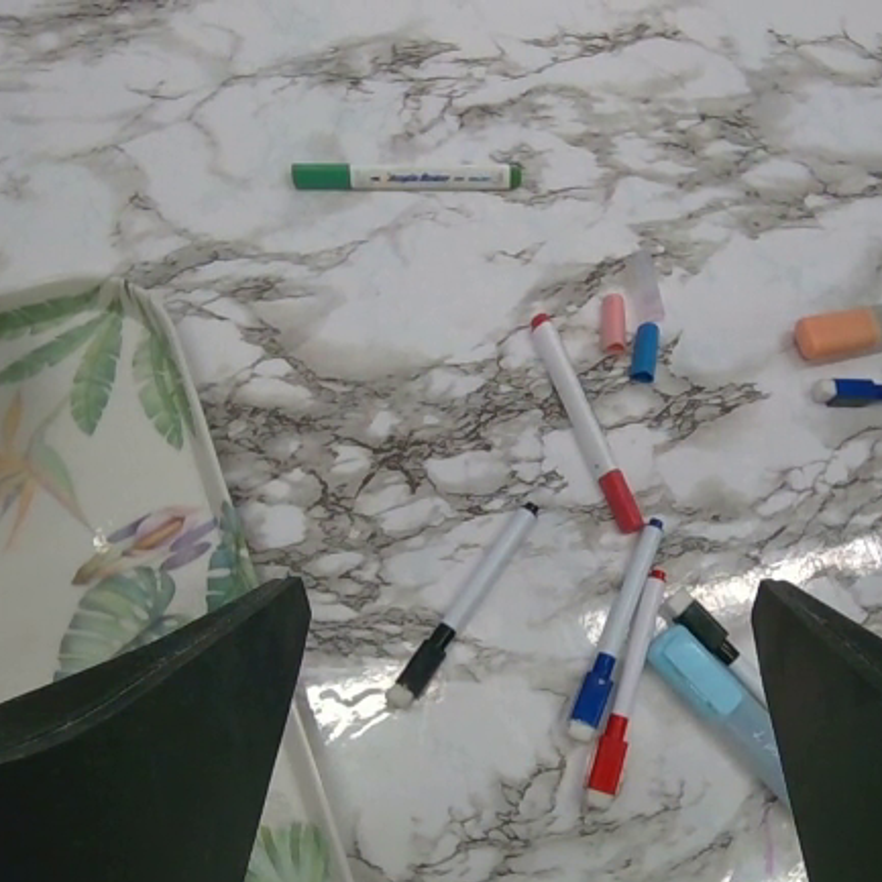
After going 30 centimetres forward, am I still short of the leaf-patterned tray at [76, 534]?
no
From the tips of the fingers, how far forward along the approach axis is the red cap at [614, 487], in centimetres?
approximately 17.4 centimetres
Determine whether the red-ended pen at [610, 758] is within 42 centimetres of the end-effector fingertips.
yes
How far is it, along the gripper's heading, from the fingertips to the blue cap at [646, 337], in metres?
approximately 0.253 metres
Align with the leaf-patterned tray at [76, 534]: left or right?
left
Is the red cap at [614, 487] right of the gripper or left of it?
right
